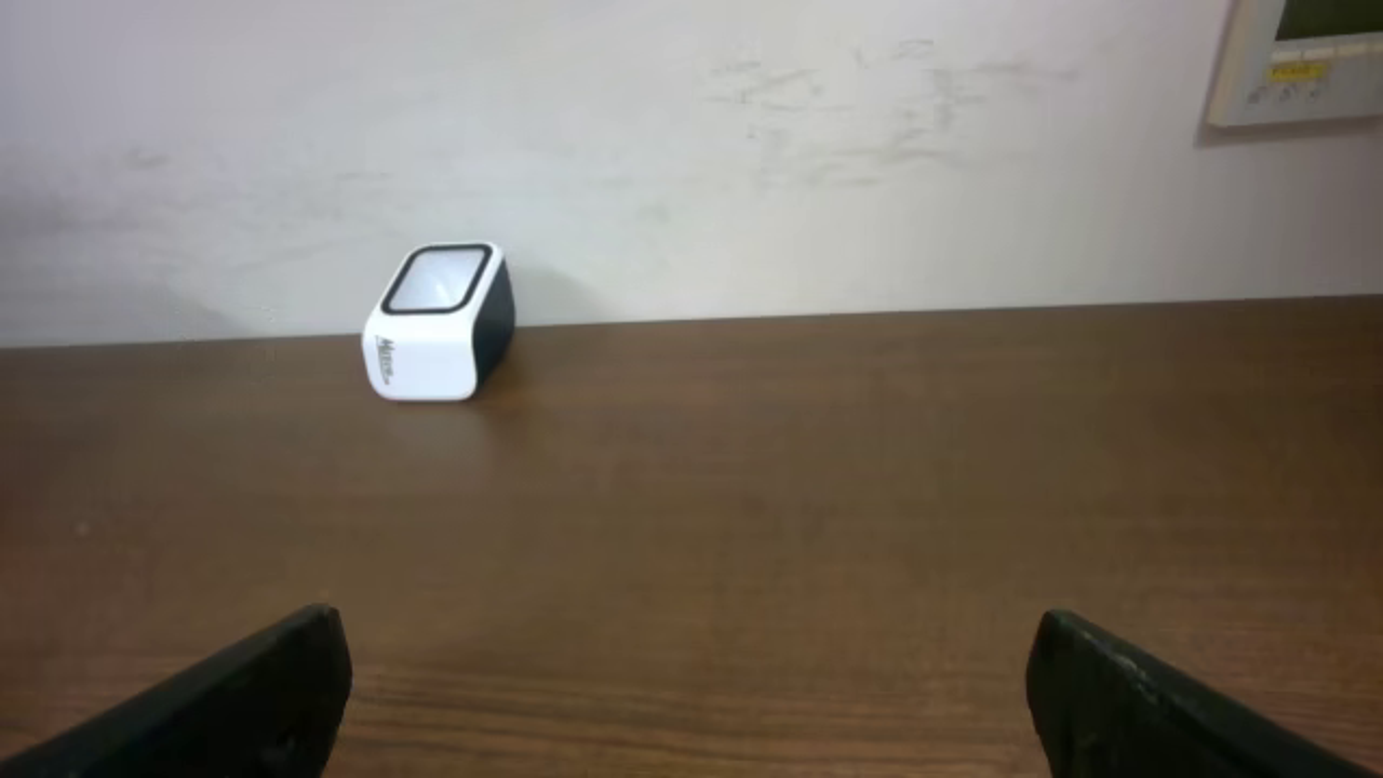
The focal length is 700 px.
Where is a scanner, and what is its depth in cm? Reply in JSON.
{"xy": [439, 325], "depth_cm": 51.7}
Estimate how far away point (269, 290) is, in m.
0.67
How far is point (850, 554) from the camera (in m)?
0.36
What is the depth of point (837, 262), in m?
0.60
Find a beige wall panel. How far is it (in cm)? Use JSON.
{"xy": [1301, 52], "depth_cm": 47.7}
